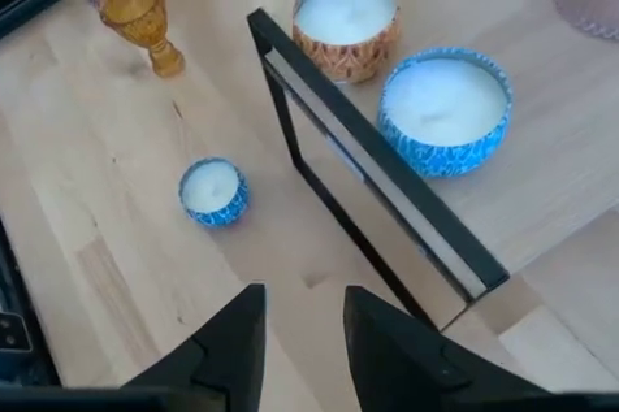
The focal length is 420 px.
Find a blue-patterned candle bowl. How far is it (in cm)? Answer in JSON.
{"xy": [437, 160], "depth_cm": 19.8}
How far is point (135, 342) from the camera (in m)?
0.384
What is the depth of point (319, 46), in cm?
22.9
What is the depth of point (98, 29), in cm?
54.4
